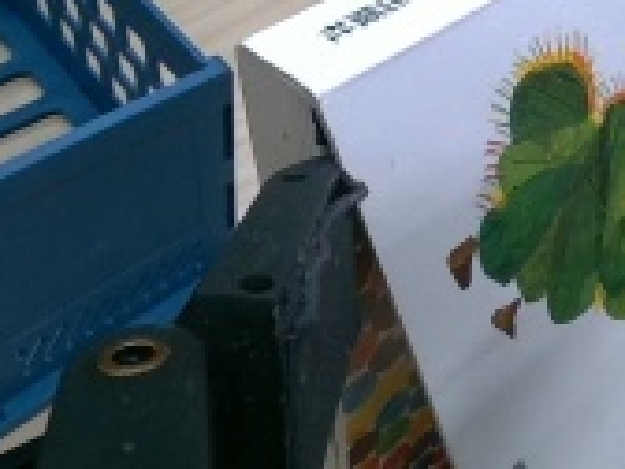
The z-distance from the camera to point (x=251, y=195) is 30cm.
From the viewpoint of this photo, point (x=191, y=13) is 36cm away.
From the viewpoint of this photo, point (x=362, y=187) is 9cm away.
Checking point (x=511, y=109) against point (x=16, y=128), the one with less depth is point (x=511, y=109).
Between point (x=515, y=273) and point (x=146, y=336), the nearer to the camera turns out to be point (x=146, y=336).
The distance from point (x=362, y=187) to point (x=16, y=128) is 25cm.
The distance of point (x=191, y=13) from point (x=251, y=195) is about 10cm.
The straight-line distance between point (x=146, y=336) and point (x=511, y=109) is 5cm.
